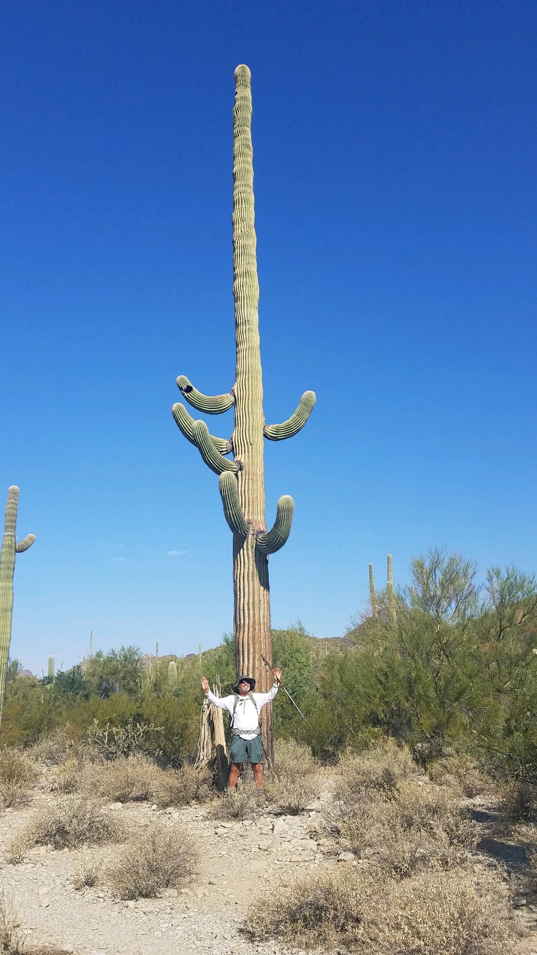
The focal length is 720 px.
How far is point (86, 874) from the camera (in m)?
6.047
